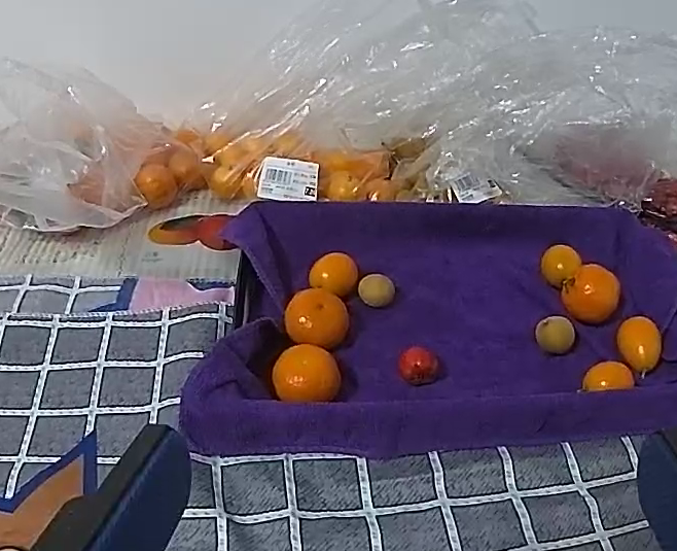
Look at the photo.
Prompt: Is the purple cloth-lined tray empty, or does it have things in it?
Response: The purple cloth-lined tray has several pieces of fruit in it.

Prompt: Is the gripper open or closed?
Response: The gripper is open, with its two fingers far apart.

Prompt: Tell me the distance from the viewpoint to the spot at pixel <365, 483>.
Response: It's about 34.3 cm away.

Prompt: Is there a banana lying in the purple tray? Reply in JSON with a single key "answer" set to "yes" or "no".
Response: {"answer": "no"}

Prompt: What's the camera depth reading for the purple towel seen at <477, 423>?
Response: It's about 34.9 cm away.

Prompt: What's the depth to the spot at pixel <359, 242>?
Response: 49.8 cm.

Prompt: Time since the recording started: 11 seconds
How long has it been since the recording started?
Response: It has been 11 seconds since the recording started.

